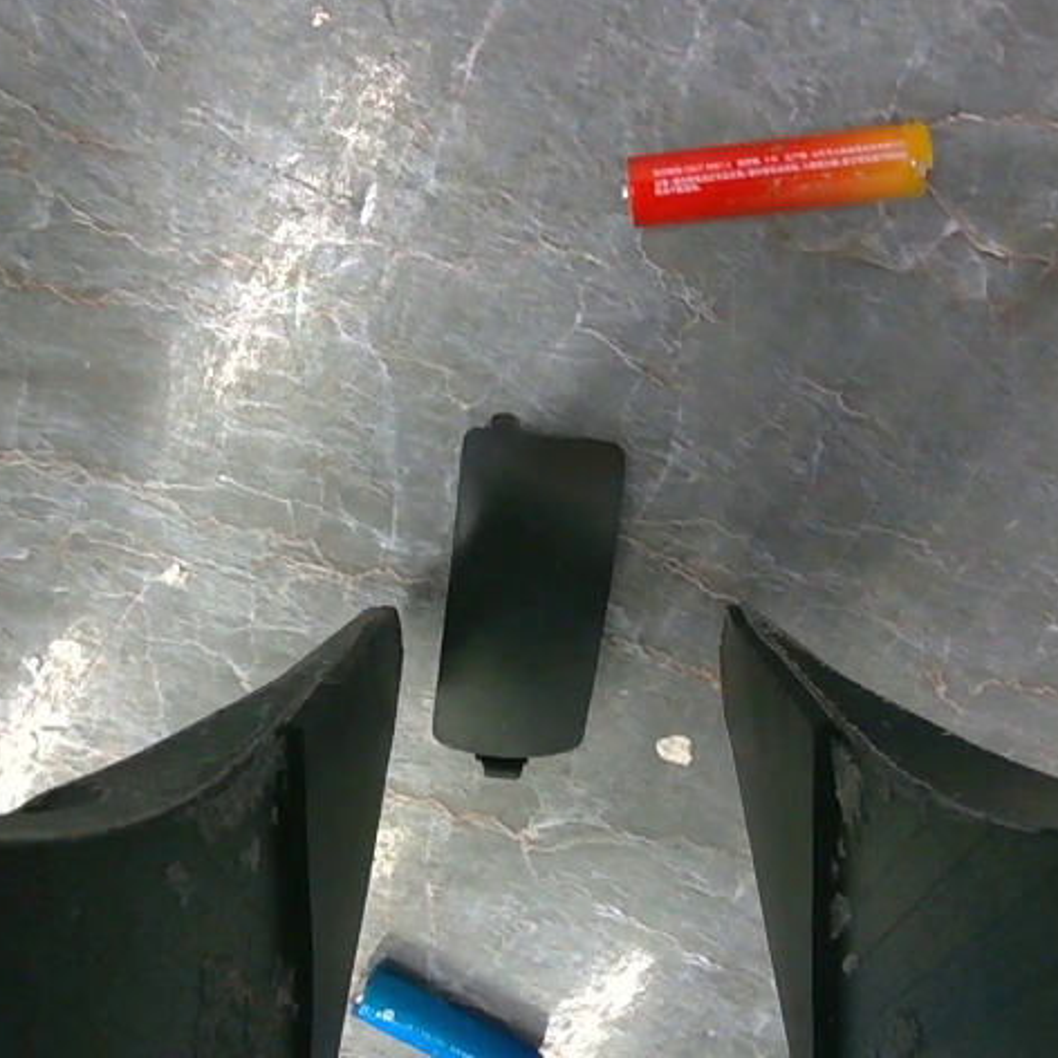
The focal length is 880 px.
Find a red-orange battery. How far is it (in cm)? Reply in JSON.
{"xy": [830, 171], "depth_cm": 12.3}
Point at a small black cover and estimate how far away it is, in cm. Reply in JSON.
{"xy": [541, 498], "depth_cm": 14.4}
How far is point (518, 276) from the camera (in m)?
0.139
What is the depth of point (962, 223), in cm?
13.3
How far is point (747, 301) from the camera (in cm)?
13.9
